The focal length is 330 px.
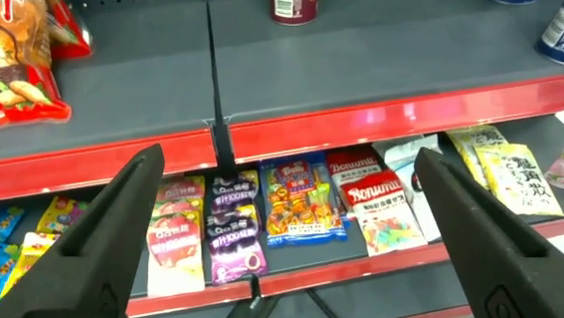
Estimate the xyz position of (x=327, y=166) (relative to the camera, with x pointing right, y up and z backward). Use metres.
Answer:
(0.109, -0.021, -0.783)

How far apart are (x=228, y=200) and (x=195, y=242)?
0.120m

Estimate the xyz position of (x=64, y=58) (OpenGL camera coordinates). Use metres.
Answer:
(-0.288, 0.133, -0.417)

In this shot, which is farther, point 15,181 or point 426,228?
point 426,228

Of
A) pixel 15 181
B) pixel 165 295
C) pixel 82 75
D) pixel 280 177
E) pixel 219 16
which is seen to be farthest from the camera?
pixel 280 177

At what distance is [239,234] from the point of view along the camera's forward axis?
67.1 cm

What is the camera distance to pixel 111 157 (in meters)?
0.313

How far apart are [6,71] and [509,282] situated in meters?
0.426

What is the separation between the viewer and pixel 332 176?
2.488ft

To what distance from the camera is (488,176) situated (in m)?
0.752

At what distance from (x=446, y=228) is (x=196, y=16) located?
465 mm

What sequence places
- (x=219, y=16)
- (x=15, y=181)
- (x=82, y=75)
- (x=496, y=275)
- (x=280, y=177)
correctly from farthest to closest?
(x=280, y=177), (x=219, y=16), (x=82, y=75), (x=15, y=181), (x=496, y=275)

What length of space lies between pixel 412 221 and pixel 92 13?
27.35 inches

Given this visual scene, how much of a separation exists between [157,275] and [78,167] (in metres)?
0.392

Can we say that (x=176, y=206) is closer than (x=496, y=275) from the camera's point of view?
No

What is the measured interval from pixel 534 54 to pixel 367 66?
0.184m

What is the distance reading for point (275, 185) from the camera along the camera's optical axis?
0.726 metres

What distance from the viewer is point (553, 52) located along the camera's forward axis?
14.45 inches

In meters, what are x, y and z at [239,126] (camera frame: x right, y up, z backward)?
(-0.042, 0.031, -0.315)

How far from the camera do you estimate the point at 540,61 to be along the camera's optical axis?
1.194 feet

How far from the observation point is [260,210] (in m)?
0.710

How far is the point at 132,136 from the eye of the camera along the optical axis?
31.2 centimetres
